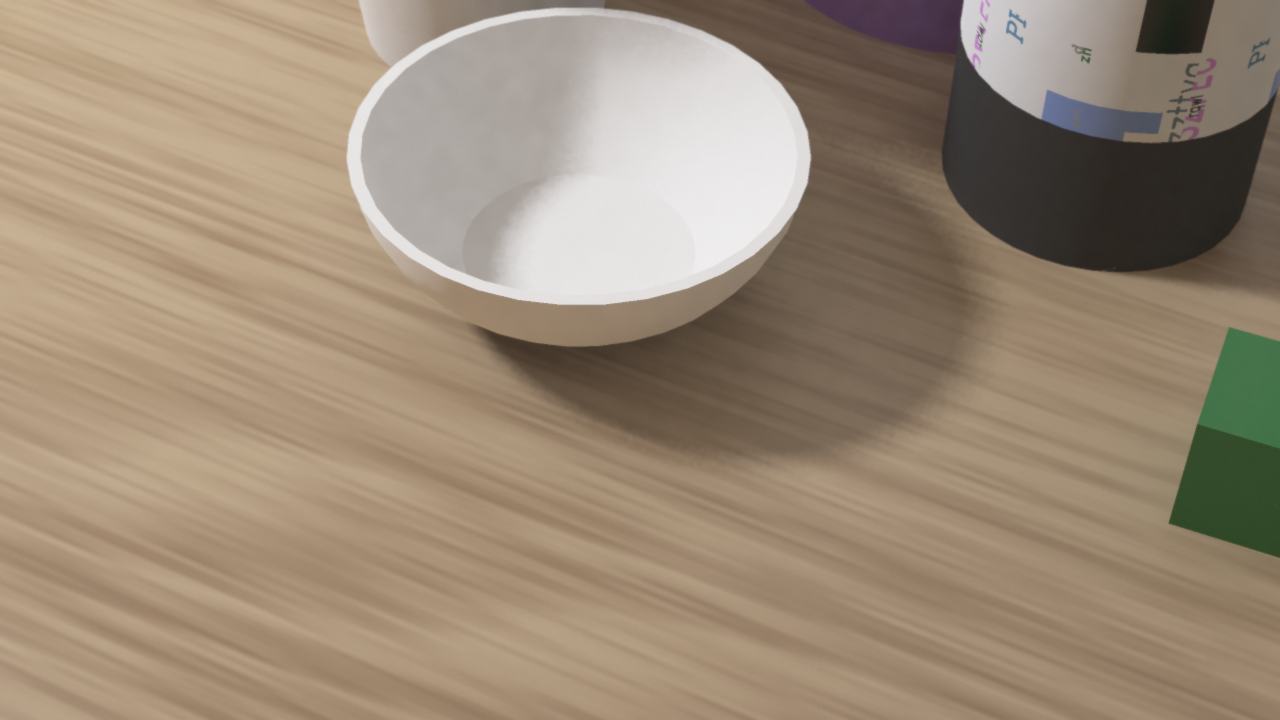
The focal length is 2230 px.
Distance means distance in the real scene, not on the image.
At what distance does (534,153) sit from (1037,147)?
12.2 cm

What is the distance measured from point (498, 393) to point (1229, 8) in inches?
7.08

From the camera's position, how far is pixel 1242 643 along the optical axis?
0.454 m

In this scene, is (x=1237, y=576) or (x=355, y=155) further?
(x=355, y=155)

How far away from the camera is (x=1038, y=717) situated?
1.444 feet

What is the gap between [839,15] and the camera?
1.963 ft

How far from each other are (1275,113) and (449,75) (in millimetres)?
214

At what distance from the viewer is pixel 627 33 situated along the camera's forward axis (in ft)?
1.776

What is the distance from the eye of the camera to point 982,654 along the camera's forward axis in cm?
45.1

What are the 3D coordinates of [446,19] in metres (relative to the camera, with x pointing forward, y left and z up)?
(0.556, 0.048, 0.085)

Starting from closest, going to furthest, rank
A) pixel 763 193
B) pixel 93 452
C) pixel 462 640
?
pixel 462 640
pixel 93 452
pixel 763 193

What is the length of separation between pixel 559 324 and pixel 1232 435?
0.141 metres

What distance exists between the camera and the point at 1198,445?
45.8 centimetres

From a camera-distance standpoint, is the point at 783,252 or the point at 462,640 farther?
the point at 783,252

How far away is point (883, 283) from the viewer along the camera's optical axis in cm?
52.8

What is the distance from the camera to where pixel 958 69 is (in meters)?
0.535

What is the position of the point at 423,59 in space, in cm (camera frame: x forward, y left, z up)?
(52.7, 5.1, 7.1)
